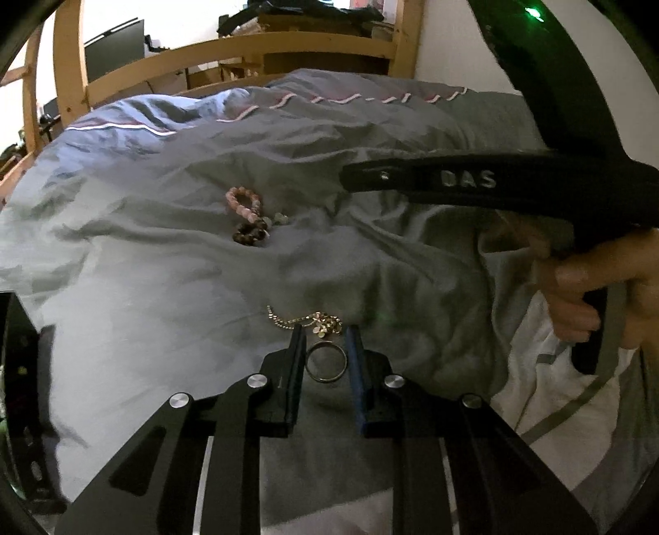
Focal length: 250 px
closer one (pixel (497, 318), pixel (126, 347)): Pixel (126, 347)
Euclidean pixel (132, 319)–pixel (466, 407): 0.194 meters
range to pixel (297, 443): 0.106 meters
